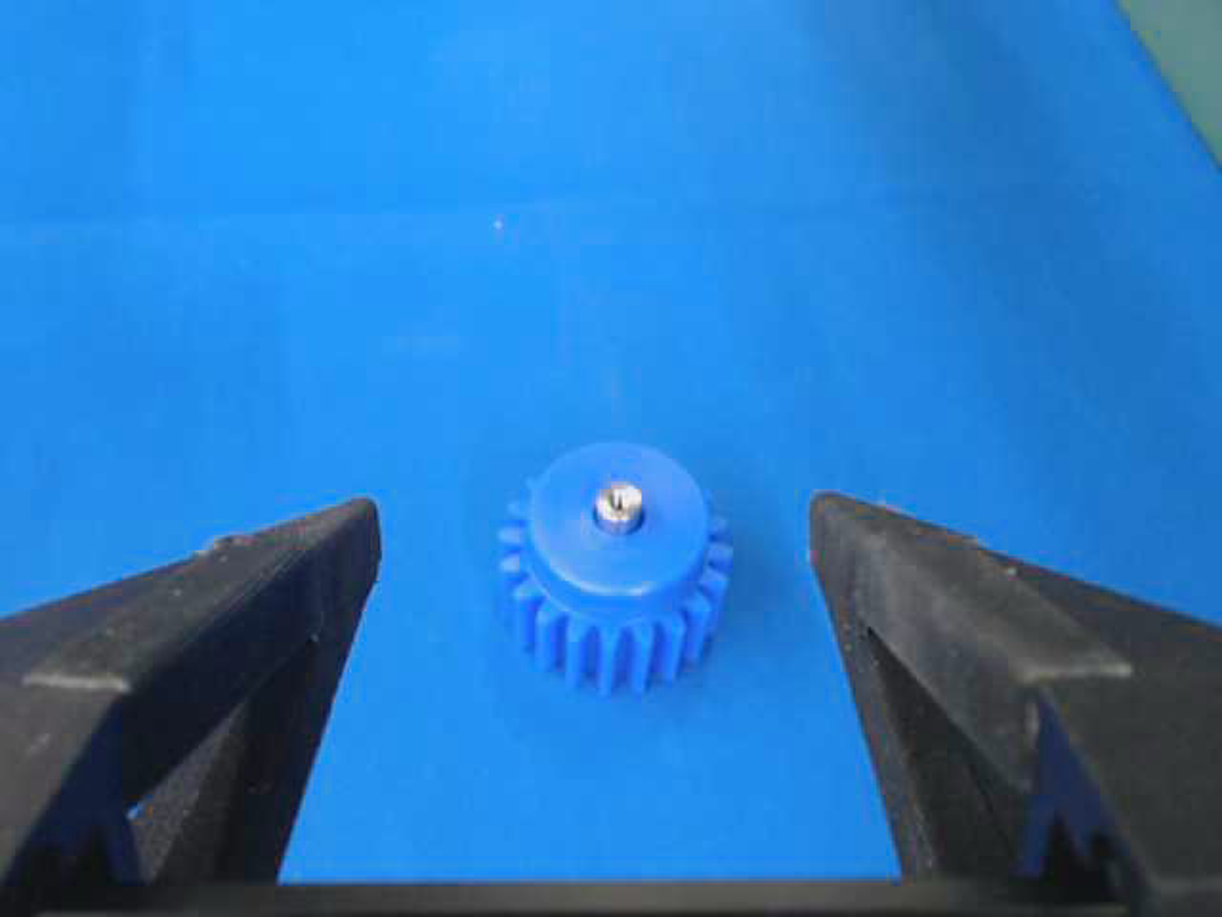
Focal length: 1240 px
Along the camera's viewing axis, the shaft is 33.1 cm out.
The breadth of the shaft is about 1.3 cm.
